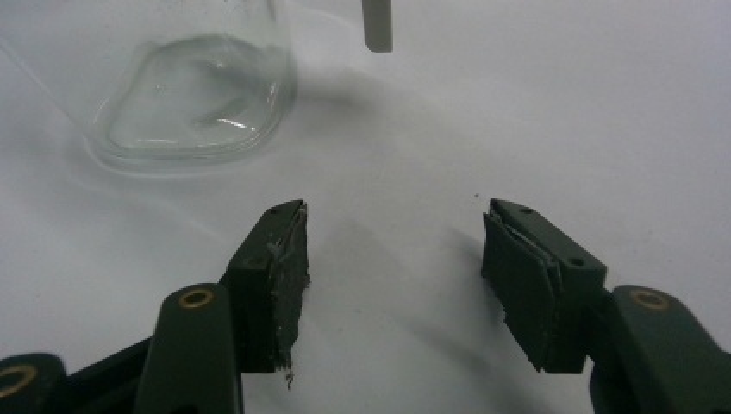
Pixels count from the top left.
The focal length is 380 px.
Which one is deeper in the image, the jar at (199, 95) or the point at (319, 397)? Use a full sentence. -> Seen from the camera, of the point at (319, 397) and the jar at (199, 95) the further one is the jar at (199, 95).
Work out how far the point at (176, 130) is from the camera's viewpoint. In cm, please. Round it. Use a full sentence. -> The depth of the point at (176, 130) is 14 cm.
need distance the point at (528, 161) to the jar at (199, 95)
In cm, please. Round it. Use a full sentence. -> The 3D distance between the point at (528, 161) and the jar at (199, 95) comes to 13 cm.
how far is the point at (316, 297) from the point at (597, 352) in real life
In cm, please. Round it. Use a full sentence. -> As the crow flies, the point at (597, 352) to the point at (316, 297) is 7 cm.
